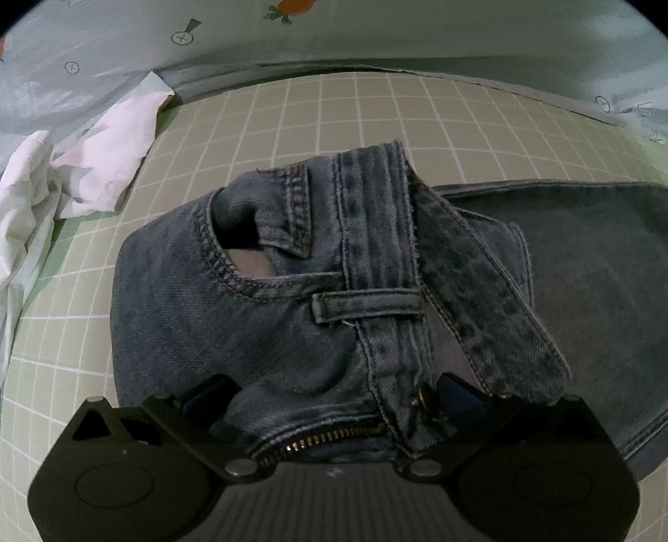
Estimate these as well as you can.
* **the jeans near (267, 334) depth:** 0.136 m.
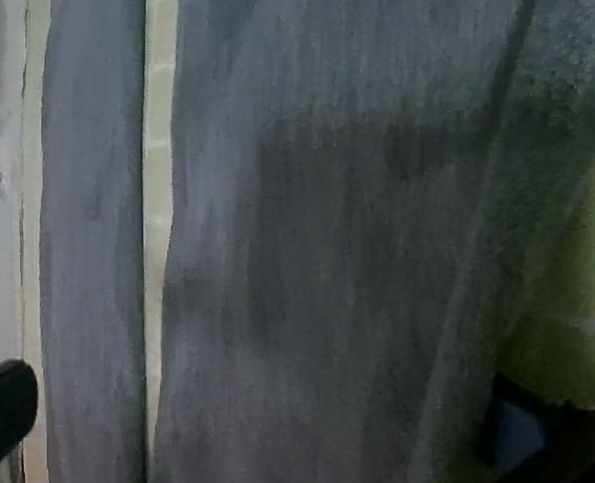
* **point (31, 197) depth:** 0.572 m.
